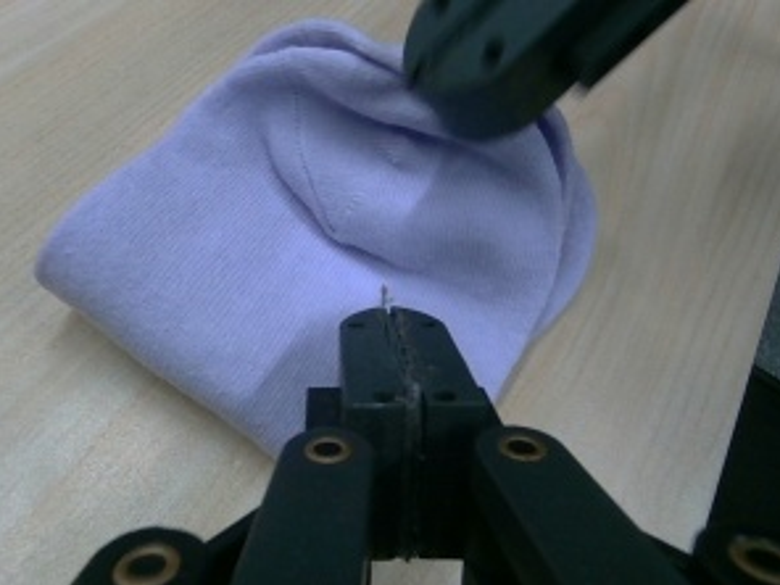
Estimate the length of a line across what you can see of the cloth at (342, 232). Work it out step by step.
Real span ≈ 8.6 cm
Endpoints: (182, 114), (517, 361)
Span in pixels = √((517 − 182)² + (361 − 114)²) = 416 px
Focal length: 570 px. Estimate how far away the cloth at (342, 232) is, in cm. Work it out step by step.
Depth = focal length × real span ÷ span in pixels = 570 × 8.6 ÷ 416 = 11.8 cm
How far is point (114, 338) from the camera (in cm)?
10.8
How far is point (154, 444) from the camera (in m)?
0.107
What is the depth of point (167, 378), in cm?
10.8
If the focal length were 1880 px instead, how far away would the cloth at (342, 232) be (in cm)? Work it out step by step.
Depth = focal length × real span ÷ span in pixels = 1880 × 8.6 ÷ 416 = 38.9 cm
